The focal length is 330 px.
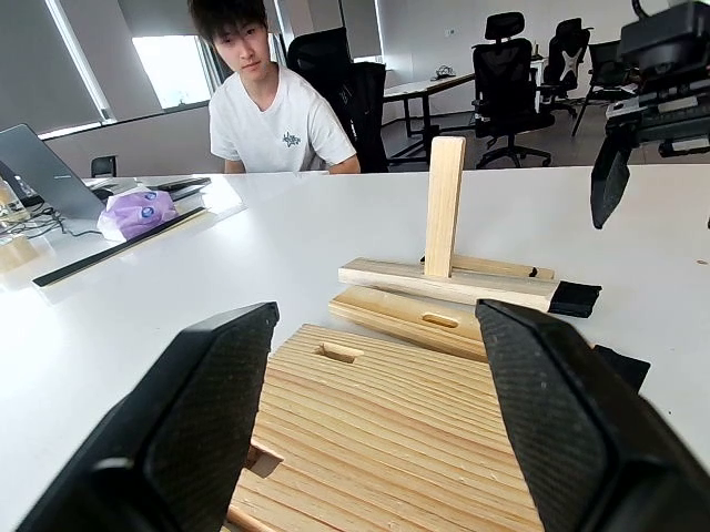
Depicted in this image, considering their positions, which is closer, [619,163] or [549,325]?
[549,325]

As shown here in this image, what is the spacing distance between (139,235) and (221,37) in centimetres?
54.2

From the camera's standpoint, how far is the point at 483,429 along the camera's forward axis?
0.178 m

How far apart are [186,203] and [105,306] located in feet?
1.565

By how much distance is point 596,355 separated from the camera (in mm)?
63

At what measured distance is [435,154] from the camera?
0.902 ft

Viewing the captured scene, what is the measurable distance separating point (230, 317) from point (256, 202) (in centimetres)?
71.1

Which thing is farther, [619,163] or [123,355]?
[123,355]

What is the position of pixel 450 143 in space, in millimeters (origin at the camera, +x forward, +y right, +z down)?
(263, 66, -112)

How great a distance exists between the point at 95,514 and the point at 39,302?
1.987 feet

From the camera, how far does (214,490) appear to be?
2.50 inches

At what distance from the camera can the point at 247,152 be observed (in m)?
1.024

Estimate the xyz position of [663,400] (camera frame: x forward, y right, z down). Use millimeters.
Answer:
(201, 179, 68)

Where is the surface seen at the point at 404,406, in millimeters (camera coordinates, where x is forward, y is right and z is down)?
(198, 22, 70)

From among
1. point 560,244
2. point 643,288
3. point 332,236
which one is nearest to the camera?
point 643,288

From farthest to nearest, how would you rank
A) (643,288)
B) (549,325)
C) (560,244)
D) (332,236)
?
(332,236) > (560,244) > (643,288) > (549,325)

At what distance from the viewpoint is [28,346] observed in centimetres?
37.5

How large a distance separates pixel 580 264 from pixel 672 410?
0.560 ft

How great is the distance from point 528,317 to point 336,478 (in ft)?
0.456

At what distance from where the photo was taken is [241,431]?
0.074m

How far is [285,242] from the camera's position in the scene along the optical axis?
509mm

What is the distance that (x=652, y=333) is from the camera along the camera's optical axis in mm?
246
